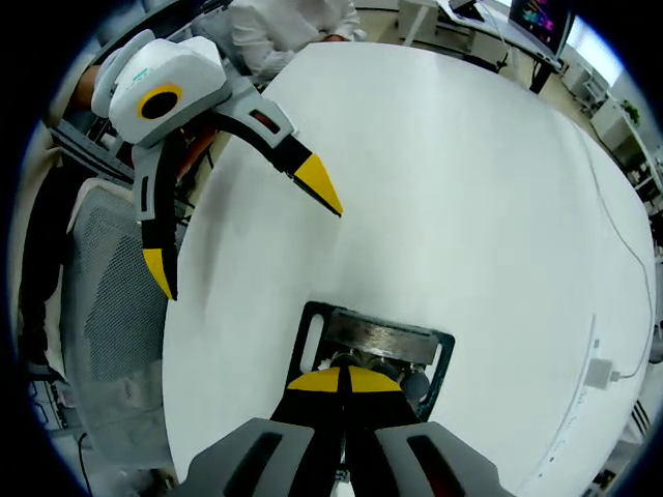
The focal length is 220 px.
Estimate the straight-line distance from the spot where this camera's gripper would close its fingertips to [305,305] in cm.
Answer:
7.2

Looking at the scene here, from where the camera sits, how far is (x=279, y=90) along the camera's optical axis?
25.4 centimetres

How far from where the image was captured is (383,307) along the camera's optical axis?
0.181m

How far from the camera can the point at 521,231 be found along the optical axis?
0.177 meters

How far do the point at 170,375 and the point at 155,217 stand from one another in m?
0.212

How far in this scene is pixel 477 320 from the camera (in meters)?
0.168

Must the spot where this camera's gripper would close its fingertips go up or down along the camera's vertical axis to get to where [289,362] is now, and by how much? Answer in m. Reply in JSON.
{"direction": "down", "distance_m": 0.029}

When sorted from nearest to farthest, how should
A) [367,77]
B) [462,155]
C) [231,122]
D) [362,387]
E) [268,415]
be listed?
[362,387], [231,122], [268,415], [462,155], [367,77]

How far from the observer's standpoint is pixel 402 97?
0.740ft

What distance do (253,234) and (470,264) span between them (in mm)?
212

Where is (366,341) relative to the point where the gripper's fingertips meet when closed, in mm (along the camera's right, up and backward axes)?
(12, 10, -12)

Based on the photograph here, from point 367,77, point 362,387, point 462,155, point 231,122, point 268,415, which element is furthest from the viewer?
point 367,77

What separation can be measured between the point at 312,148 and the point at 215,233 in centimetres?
14.3

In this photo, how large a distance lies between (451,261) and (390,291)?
6.3 cm

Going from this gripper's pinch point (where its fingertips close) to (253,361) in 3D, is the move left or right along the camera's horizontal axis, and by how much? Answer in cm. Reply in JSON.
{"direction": "left", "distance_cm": 8.9}

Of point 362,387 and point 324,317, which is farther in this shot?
point 324,317

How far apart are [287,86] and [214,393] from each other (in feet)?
1.415

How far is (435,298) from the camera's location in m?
0.177

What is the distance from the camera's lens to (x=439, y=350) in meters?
0.166

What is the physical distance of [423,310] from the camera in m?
0.177

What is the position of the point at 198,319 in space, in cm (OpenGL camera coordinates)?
(-15.7, -6.3, -19.8)

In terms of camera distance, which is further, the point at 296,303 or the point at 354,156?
the point at 354,156

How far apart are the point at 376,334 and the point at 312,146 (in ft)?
0.668

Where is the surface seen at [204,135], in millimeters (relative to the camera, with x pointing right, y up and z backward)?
(-115, 107, -135)

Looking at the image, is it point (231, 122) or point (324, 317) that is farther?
point (324, 317)

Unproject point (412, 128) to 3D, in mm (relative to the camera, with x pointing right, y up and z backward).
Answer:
(83, 156, -213)

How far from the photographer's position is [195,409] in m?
0.179
